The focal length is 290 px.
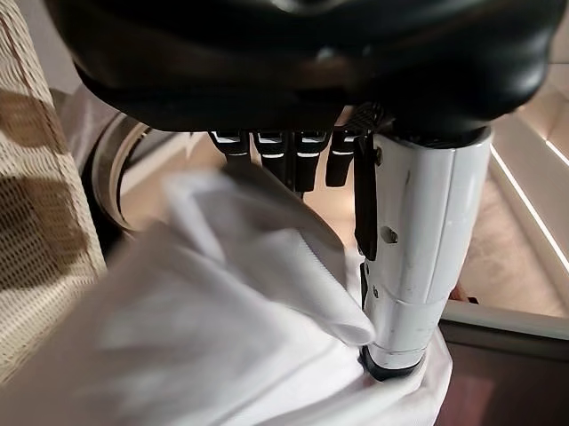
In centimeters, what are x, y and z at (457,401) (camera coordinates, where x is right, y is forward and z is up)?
(15.0, 25.9, -17.5)

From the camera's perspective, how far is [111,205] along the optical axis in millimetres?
384

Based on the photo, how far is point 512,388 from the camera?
0.860ft

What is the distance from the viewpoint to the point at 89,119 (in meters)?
0.380

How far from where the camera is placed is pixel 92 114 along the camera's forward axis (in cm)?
38.0

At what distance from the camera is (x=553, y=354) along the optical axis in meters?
0.279

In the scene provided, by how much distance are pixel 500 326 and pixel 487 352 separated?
37mm

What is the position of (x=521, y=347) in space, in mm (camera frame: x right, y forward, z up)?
(229, 286, -139)

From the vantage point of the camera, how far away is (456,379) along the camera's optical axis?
273mm

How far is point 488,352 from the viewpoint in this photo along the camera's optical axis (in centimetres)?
28.7

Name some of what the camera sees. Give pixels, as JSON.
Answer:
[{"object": "cloth", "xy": [221, 346]}]

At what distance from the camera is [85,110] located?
382 mm
